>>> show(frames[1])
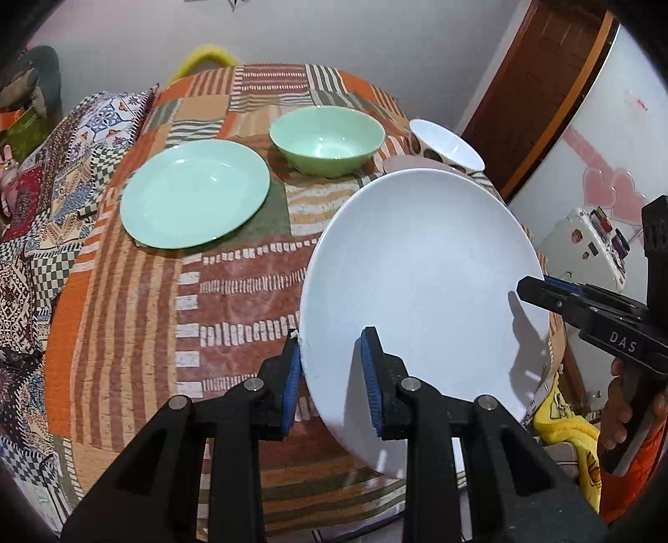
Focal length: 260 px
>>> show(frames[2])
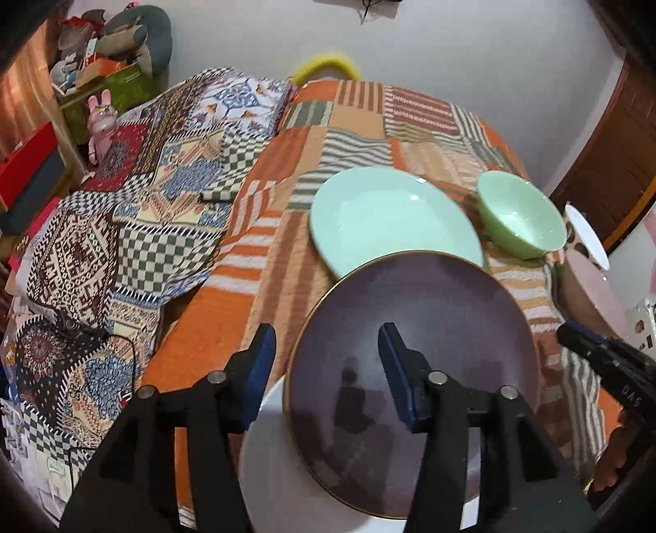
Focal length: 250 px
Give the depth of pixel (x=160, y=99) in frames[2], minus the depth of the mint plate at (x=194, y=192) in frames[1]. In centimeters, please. 19 centimeters
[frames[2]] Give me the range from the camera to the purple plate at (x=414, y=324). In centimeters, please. 17 centimeters
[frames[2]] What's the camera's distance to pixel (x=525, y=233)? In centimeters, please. 28 centimeters
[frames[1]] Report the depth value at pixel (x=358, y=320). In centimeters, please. 13 centimeters
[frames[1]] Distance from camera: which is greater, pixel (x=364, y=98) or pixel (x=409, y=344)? pixel (x=364, y=98)
